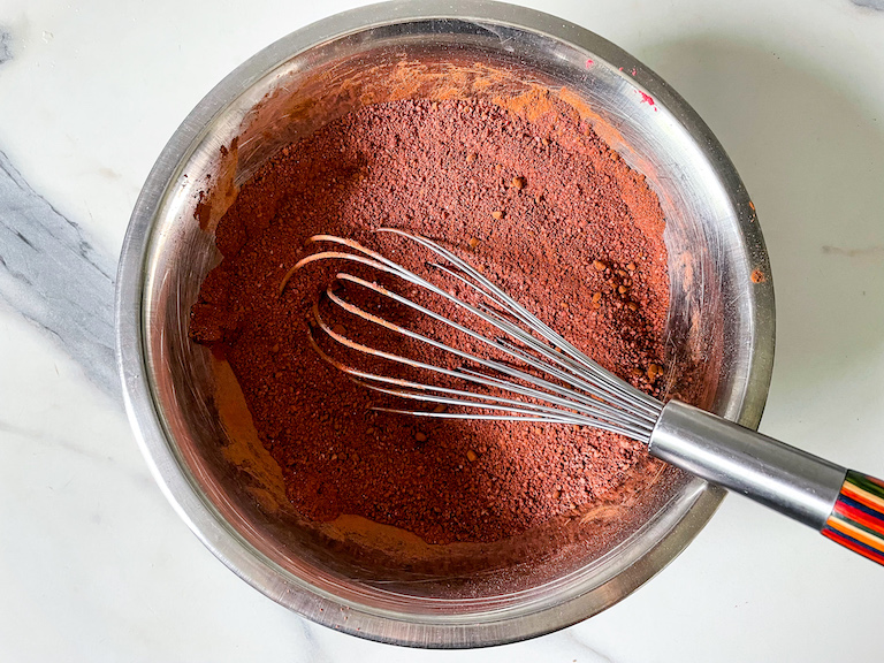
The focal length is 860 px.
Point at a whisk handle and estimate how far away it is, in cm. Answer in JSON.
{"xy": [748, 463], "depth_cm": 26.7}
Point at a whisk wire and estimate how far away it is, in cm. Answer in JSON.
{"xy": [505, 318], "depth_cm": 34.6}
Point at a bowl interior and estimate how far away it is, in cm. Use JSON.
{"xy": [389, 553], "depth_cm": 34.0}
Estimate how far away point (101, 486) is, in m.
0.376
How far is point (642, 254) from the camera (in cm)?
34.5
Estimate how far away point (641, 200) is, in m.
0.341
